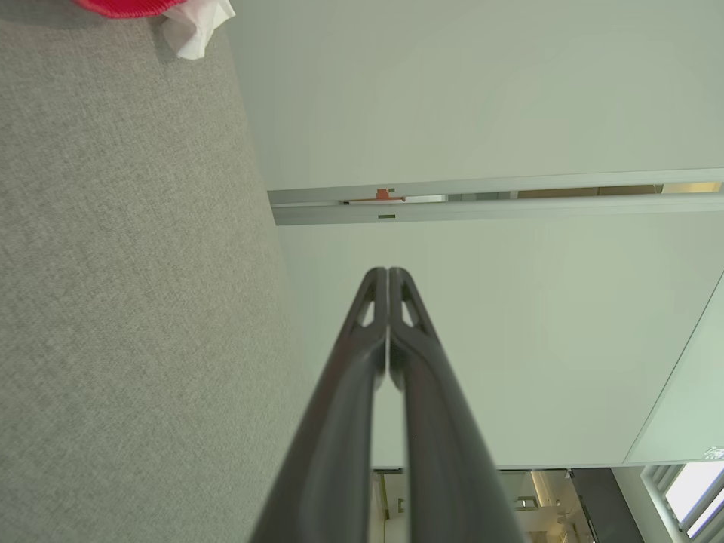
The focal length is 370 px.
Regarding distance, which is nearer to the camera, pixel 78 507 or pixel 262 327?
pixel 78 507

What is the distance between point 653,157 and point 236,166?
2.412ft

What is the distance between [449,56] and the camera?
1.936ft

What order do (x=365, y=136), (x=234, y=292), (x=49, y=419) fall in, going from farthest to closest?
(x=365, y=136), (x=234, y=292), (x=49, y=419)

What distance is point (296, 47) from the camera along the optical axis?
0.60 metres

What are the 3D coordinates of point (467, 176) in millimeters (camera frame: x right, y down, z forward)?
(203, -184, 697)

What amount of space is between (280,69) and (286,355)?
0.48m

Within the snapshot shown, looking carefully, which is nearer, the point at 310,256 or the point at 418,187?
the point at 418,187

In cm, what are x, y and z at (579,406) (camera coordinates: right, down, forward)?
(60.6, 37.5, 100.4)

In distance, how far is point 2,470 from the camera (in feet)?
0.46

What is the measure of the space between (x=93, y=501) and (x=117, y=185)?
0.16 meters

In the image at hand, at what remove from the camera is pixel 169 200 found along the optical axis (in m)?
0.23

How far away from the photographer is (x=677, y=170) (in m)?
0.65

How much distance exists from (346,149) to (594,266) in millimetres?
581

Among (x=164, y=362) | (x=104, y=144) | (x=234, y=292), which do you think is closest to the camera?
(x=104, y=144)

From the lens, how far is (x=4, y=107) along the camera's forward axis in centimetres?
13.9

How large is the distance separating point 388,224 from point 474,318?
1.055ft

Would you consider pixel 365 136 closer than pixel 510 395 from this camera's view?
Yes

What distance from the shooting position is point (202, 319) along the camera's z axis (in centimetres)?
26.9

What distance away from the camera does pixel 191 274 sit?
25.7 cm

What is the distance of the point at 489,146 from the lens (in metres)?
0.66

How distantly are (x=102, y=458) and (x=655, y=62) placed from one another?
843 millimetres

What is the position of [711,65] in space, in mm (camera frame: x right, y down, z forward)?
(581, -342, 555)
